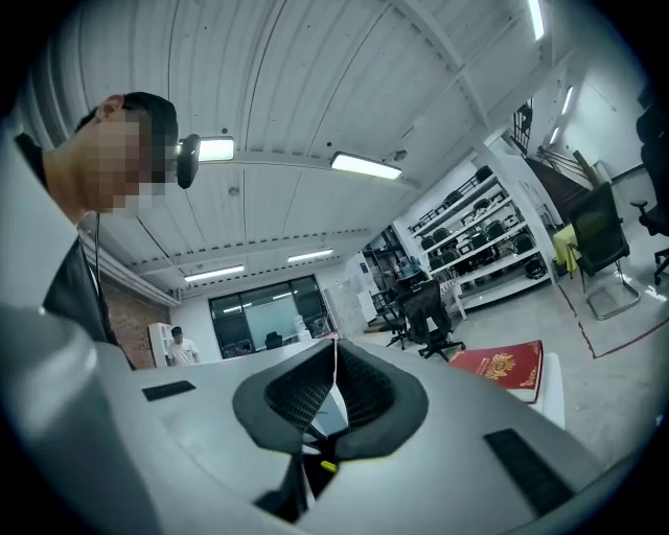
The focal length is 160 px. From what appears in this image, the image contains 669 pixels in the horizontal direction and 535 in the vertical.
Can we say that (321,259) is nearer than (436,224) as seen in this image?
No

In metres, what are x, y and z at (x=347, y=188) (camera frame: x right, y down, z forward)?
(0.205, -1.298, 2.659)

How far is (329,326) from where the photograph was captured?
477.0 cm

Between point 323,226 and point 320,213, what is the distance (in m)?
0.54

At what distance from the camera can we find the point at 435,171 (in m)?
2.75

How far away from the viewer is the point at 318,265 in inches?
204.43

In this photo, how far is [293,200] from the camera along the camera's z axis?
2433 millimetres

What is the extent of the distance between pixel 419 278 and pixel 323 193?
6.564 feet

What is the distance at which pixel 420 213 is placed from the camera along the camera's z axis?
17.870 feet

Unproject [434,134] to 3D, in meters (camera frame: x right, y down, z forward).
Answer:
(1.620, -2.099, 1.927)

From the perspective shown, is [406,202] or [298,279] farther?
[298,279]

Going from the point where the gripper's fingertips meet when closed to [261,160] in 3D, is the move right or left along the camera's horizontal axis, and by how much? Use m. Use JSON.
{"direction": "left", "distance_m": 0.757}

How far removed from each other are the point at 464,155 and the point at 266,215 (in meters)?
3.97

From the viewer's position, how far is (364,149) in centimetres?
196.1

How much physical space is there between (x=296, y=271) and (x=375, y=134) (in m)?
4.17

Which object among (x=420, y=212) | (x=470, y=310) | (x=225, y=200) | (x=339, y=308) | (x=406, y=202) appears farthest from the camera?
(x=420, y=212)

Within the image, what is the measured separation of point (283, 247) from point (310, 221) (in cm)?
83.4

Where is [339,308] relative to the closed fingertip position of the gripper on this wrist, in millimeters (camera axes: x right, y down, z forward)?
(108, 1457, 4789)

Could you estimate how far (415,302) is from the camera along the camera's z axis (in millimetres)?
1672

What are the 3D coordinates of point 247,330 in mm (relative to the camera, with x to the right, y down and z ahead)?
(-2417, 1891, 3768)

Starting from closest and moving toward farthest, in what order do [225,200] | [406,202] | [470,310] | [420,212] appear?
1. [225,200]
2. [470,310]
3. [406,202]
4. [420,212]

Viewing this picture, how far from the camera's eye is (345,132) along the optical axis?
5.272ft

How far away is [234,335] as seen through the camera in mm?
3565

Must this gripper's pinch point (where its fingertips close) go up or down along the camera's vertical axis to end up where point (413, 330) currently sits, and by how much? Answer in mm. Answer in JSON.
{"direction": "down", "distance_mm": 755}

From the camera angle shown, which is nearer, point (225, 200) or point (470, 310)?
point (225, 200)

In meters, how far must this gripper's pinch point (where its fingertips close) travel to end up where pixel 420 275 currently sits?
1.82

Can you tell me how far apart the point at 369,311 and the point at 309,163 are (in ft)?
16.07
